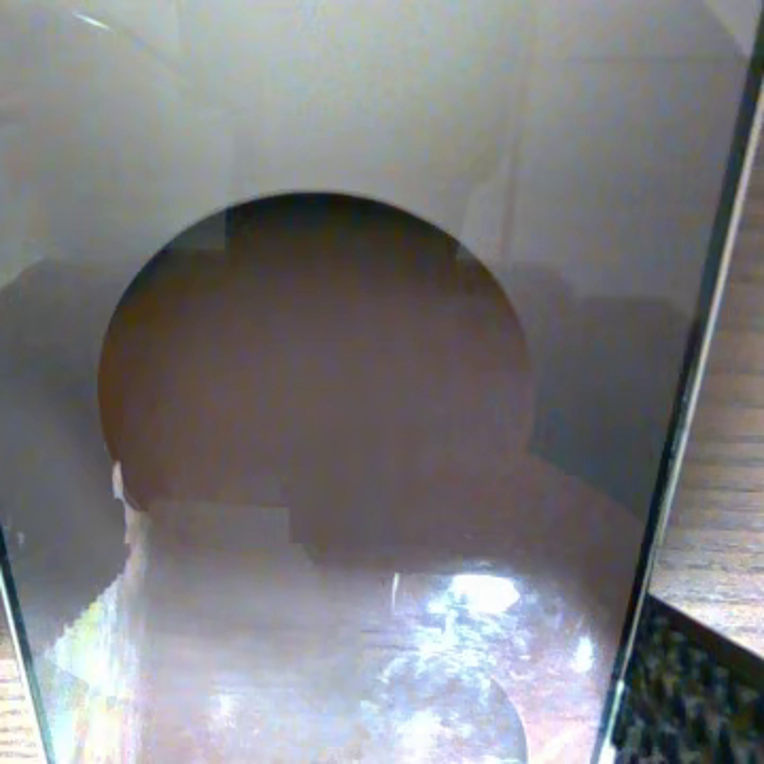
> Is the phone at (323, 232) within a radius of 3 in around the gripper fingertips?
Yes
